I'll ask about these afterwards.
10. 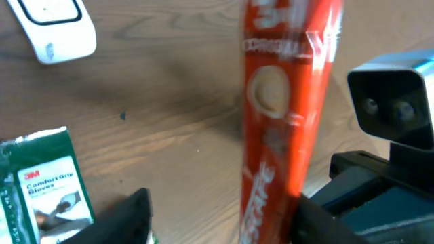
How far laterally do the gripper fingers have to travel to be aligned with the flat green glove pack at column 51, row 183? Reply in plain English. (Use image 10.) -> Approximately 22.5 cm to the left.
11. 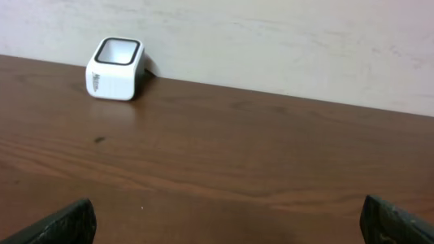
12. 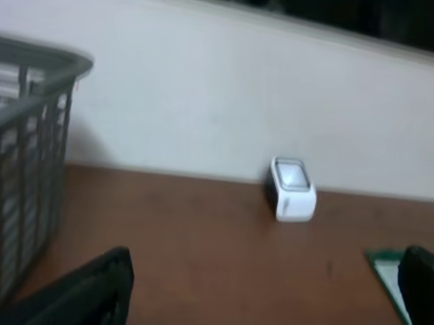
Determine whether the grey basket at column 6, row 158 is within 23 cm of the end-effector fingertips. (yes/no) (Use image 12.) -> no
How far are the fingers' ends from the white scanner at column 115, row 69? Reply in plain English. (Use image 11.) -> approx 44.2 cm
